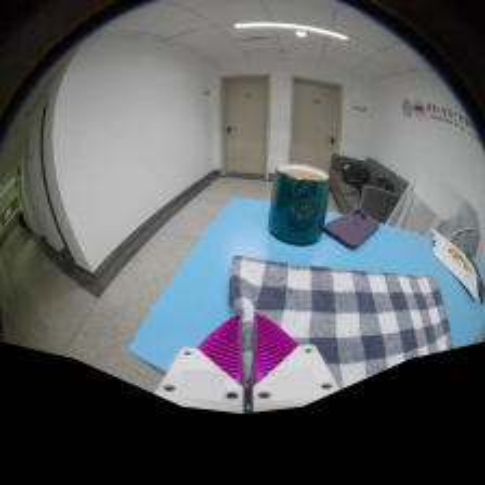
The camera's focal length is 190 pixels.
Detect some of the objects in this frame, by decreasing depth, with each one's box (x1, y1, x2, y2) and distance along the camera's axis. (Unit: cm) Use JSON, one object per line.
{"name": "beige door", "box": [223, 78, 268, 175], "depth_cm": 318.4}
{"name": "beige door", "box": [290, 80, 340, 171], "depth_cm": 266.0}
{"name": "black backpack", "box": [342, 165, 370, 193], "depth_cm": 221.4}
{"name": "gray sofa", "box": [329, 154, 409, 223], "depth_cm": 142.5}
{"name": "dark purple smartphone", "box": [323, 210, 379, 249], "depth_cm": 35.5}
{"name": "dark green mug", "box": [268, 165, 329, 245], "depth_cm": 27.6}

